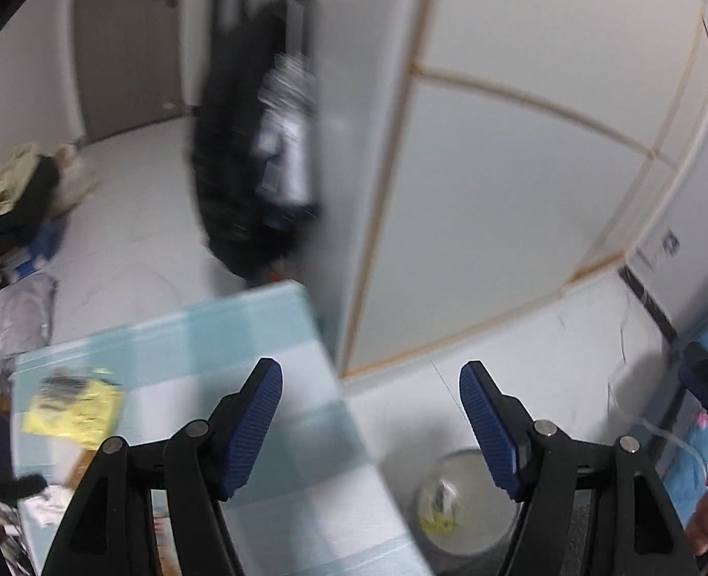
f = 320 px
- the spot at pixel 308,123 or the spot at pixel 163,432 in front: spot at pixel 163,432
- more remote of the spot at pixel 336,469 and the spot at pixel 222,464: spot at pixel 336,469
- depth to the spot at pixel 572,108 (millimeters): 289
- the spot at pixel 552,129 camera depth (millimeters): 308
